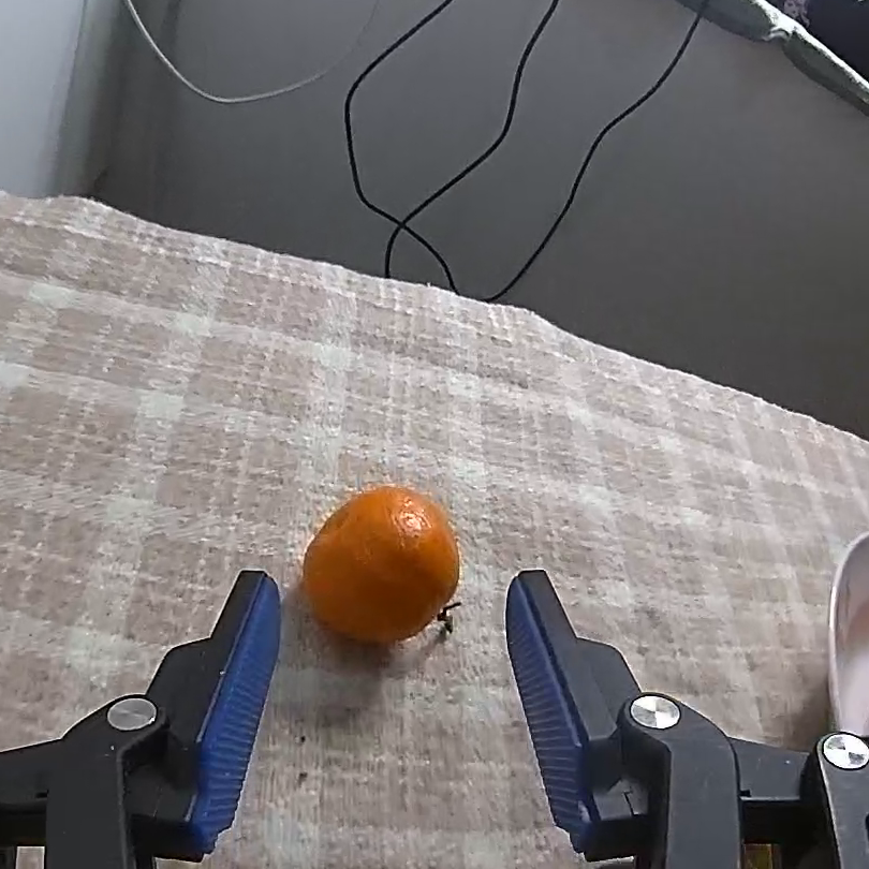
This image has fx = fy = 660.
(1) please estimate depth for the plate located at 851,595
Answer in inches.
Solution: The plate located at 851,595 sits about 7.8 in away.
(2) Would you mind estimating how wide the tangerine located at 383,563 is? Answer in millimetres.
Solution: Around 36 mm across.
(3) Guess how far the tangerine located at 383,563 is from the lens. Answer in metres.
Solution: I'd estimate 0.141 m.
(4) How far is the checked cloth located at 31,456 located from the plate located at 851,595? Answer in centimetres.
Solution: That's roughly 27.7 cm.
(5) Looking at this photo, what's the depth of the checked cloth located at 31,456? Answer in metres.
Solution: Around 0.158 m.
